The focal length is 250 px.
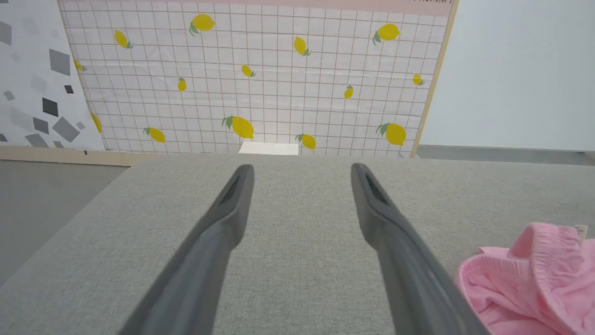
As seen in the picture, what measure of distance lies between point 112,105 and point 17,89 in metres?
0.346

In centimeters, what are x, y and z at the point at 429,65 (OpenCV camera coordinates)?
(41.7, -32.3, 78.7)

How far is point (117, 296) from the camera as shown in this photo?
21.6 cm

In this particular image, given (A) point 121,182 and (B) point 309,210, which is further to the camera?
(A) point 121,182

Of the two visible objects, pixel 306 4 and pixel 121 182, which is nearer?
pixel 121 182

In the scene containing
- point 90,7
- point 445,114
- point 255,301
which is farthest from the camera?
point 445,114

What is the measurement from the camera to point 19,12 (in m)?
0.681

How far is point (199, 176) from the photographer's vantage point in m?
0.388

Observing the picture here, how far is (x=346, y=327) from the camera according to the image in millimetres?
207

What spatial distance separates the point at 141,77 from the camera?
0.803 meters

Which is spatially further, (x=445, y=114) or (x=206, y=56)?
(x=445, y=114)

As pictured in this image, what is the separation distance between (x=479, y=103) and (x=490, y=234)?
958 mm

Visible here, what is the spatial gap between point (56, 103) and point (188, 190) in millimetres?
896

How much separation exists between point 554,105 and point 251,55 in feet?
4.127

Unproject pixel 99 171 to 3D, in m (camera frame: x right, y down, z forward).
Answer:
(-0.788, 0.014, 0.966)

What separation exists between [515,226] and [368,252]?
0.203 meters

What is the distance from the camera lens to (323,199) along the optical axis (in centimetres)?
34.1

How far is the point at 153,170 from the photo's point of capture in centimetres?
41.0

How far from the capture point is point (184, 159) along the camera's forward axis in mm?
441

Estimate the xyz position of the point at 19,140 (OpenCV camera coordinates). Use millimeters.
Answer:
(-1104, -106, 920)

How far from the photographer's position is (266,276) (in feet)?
0.786

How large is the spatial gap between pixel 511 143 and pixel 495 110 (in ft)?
0.658

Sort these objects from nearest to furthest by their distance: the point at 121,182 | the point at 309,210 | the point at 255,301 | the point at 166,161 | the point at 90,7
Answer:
the point at 255,301 < the point at 309,210 < the point at 121,182 < the point at 166,161 < the point at 90,7
